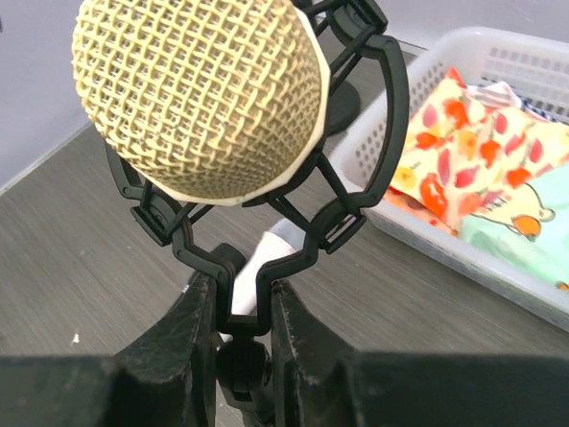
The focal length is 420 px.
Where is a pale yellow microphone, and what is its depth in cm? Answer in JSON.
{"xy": [202, 74], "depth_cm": 8.2}
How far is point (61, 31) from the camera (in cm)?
67.3
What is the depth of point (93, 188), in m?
0.612
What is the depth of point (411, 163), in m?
0.401
